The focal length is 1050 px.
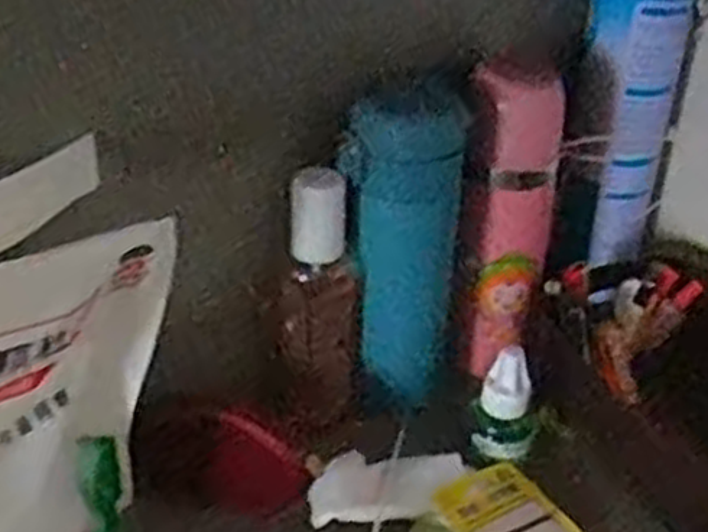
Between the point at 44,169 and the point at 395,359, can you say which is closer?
the point at 44,169

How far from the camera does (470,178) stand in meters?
0.614

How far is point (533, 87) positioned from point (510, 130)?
1.12 inches

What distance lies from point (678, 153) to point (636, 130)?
6.2 cm

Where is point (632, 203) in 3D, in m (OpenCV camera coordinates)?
(0.191, -0.044, 0.703)

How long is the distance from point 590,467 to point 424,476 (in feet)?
0.428

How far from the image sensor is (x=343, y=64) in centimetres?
55.1

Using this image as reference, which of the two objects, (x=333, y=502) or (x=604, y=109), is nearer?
(x=333, y=502)

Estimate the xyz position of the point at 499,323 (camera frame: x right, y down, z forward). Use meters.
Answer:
(0.093, 0.037, 0.666)

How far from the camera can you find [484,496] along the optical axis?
58.8 centimetres

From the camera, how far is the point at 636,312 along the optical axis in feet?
2.200

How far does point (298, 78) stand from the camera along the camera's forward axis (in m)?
0.554

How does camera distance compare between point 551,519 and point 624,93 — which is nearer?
point 551,519

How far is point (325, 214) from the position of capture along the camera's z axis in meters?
0.585

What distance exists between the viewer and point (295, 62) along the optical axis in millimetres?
551

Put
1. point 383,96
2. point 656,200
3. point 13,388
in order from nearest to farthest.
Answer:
point 13,388, point 383,96, point 656,200

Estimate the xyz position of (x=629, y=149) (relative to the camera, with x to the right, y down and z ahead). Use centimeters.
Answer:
(18.3, -7.8, 68.2)

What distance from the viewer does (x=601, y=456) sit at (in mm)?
661

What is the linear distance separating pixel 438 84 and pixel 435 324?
0.486 ft

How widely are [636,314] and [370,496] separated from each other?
0.221 metres

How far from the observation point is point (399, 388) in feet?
2.087

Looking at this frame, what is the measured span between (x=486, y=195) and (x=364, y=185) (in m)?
0.085

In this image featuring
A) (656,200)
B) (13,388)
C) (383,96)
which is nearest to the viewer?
(13,388)
